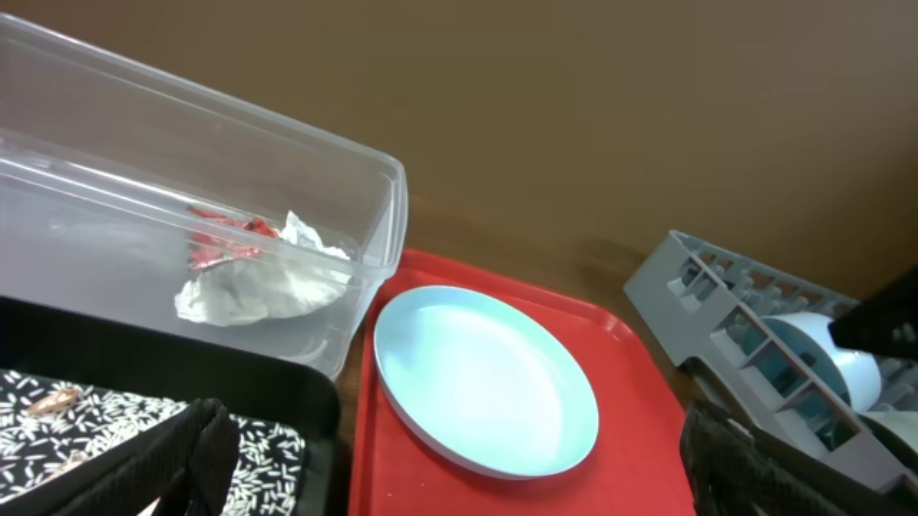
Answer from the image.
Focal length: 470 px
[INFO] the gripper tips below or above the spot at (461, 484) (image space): above
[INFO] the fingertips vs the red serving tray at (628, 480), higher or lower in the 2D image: higher
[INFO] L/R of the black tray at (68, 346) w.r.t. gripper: left
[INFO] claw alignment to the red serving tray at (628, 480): right: 12.6 centimeters, down: 22.6 centimeters
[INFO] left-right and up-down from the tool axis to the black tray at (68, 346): left: 19.9 centimeters, down: 7.1 centimeters
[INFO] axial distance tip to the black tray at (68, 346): 12.0 centimeters
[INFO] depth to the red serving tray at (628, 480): 34.2 centimeters
